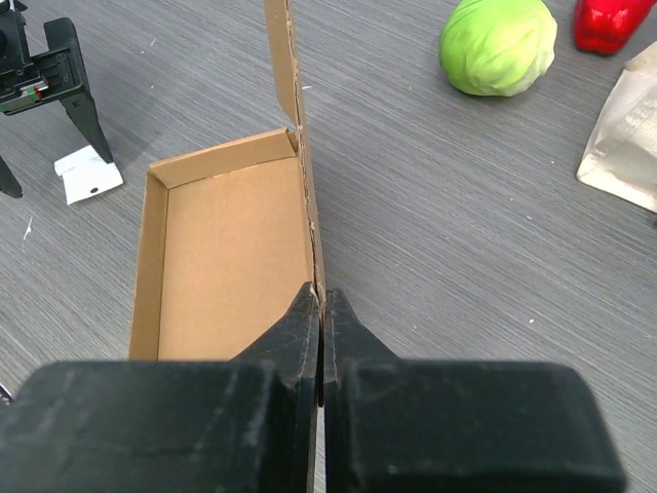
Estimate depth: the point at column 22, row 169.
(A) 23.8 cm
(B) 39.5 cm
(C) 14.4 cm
B
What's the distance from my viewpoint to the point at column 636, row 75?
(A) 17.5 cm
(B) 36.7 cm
B
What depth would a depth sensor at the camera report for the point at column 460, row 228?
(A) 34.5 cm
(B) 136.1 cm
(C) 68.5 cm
A
